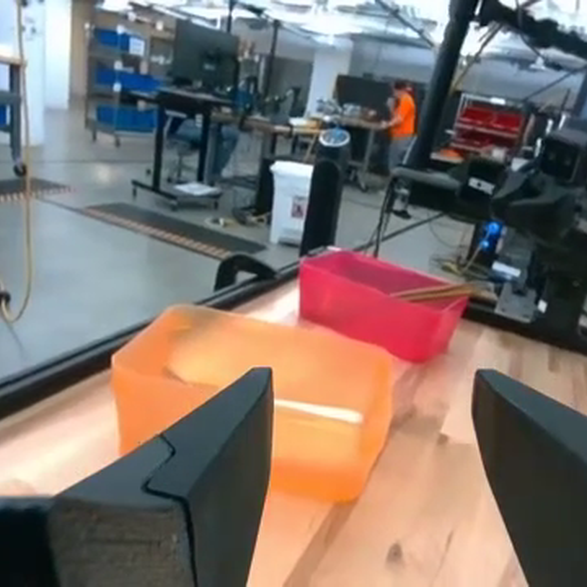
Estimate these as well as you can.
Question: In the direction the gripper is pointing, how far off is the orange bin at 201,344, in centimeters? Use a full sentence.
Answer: Counting only the direction the gripper points, the orange bin at 201,344 is ahead of the jaw tips by 30.8 cm.

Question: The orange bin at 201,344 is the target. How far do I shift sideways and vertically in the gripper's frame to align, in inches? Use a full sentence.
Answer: To center the orange bin at 201,344 on the tool axis, the gripper moves 4.6 in to the left and 5.2 in down.

